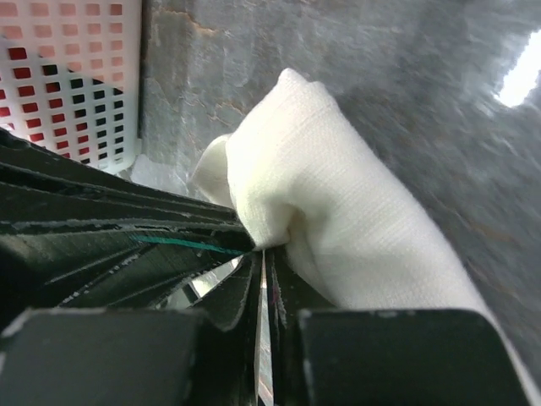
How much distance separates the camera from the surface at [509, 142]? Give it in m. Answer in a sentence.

The depth of the surface at [509, 142] is 0.075 m.

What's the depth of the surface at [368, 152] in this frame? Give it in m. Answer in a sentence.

The surface at [368, 152] sits 0.095 m from the camera.

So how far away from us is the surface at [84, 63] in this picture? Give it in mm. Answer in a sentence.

The surface at [84, 63] lies at roughly 198 mm from the camera.

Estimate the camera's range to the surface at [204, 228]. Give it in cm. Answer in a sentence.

The estimated depth of the surface at [204, 228] from the camera is 11.2 cm.

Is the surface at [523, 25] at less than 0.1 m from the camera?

Yep.

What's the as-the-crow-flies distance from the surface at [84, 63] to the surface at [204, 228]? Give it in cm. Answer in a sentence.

The segment joining the surface at [84, 63] and the surface at [204, 228] has a length of 15.6 cm.

